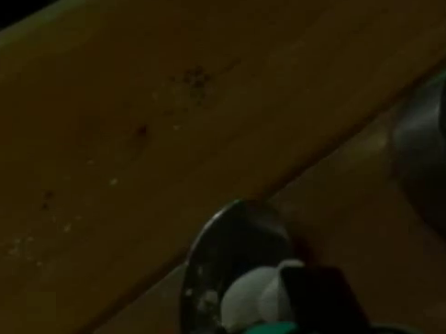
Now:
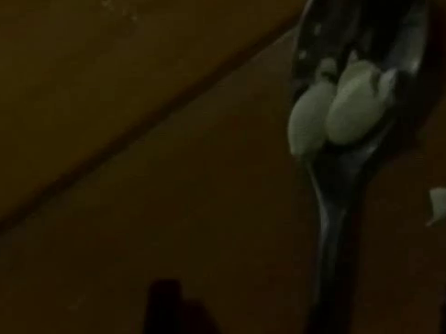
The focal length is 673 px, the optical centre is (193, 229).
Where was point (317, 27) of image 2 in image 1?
[199, 269]
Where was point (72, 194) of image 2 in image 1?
out of view
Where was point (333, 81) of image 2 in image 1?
[217, 309]
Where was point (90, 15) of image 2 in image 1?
out of view
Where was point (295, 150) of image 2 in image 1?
out of view
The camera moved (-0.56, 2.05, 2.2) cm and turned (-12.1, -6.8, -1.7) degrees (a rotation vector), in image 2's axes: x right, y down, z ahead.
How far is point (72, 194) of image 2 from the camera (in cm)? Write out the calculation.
Same point in image 1: out of view, so can't triangulate
Depth ≈ 16.3 cm
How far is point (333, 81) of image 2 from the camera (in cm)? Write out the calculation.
Same point in image 1: (217, 309)
Lens distortion: small
Corrected for the turn = (217, 309) rotated by (12.1, 6.8, 1.7) degrees = (298, 168)
Shift in y = 168 − 81 = 87 px
Pixels from centre = 168 − 229 = -61 px
Depth = (focal length × move down − pixels from centre × move ahead) ÷ shift = (673 × 2.05 − (-61) × 2.2) ÷ 87 = (1379.65 − (-134.2)) ÷ 87 = 1513.85 ÷ 87 = 17.4 cm
